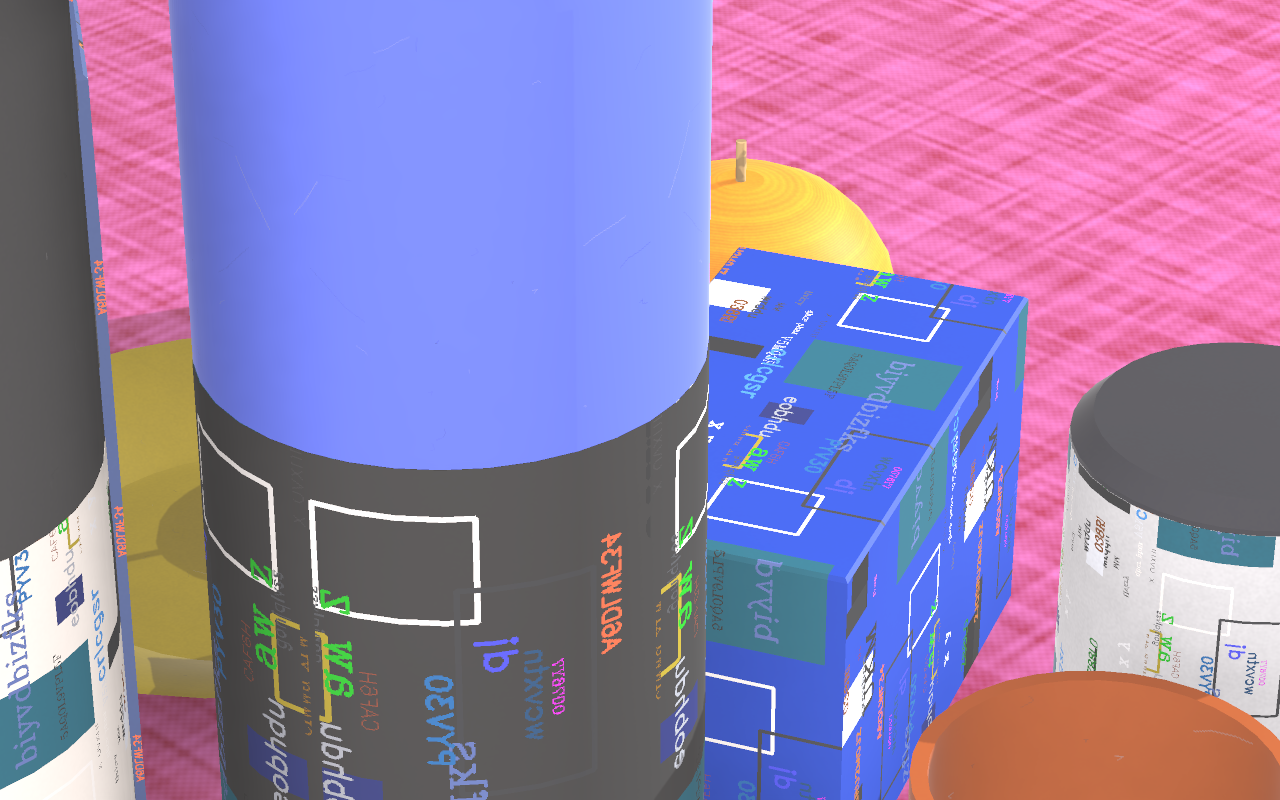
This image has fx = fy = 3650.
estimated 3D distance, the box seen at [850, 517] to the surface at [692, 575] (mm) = 96
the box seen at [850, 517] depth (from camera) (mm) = 719
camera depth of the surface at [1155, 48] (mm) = 1108
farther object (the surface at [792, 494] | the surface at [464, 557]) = surface at [792, 494]
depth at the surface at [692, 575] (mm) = 628
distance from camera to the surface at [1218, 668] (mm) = 655
